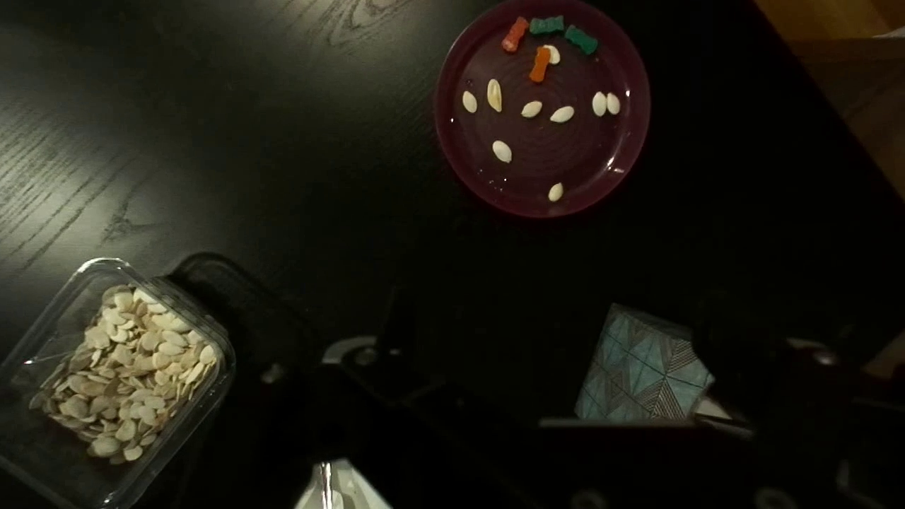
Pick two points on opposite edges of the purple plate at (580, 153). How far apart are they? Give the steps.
Real size ≈ 18.9 cm
Opposite edges: (434, 108), (649, 108)
Size in pixels = 649 - 434 = 215 px
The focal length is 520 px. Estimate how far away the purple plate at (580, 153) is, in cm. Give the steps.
Depth = focal length × real size / size in pixels = 520 × 18.9 / 215 = 45.7 cm
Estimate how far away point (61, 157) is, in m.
0.450
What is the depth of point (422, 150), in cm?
46.5
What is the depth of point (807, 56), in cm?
113.9
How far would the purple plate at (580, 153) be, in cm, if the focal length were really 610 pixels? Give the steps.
Depth = focal length × real size / size in pixels = 610 × 18.9 / 215 = 53.6 cm
